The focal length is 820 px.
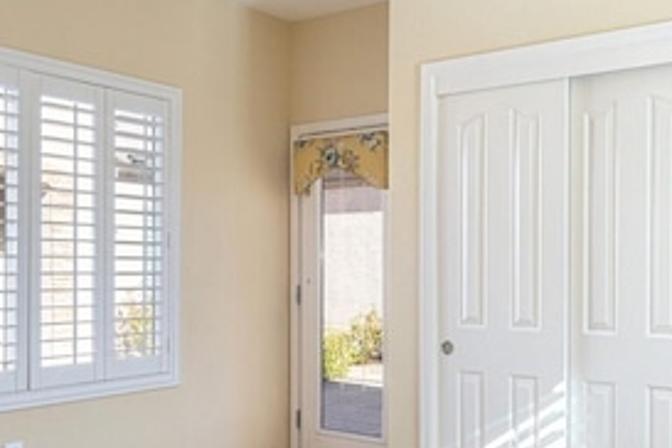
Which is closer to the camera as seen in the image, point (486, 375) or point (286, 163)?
point (486, 375)

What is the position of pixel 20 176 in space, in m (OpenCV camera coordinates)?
(-1.37, -0.19, 4.02)

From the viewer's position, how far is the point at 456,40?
3526 millimetres

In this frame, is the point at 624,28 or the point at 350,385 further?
the point at 350,385

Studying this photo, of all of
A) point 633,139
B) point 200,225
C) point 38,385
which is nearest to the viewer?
point 633,139

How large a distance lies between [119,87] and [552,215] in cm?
237

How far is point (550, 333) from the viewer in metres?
3.13

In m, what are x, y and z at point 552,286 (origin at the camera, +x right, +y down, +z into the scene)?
(0.86, 0.24, 3.14)

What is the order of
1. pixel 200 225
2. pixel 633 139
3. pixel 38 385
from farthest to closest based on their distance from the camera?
1. pixel 200 225
2. pixel 38 385
3. pixel 633 139

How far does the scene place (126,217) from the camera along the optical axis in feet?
14.6

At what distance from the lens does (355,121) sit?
500 cm

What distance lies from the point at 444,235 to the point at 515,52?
0.80 m

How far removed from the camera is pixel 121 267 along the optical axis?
14.4 feet

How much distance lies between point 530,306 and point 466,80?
0.98 meters

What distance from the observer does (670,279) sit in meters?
2.83

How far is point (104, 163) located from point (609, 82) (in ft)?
8.23

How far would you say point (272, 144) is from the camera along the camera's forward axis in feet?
17.3

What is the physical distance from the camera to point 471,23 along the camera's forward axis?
3484 mm

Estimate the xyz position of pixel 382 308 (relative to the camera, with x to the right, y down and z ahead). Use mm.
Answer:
(291, 511, 4888)

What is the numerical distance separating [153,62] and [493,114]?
2.03 metres

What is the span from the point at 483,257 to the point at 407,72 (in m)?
0.90

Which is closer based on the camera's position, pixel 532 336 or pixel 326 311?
pixel 532 336

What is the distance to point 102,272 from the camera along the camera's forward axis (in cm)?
431
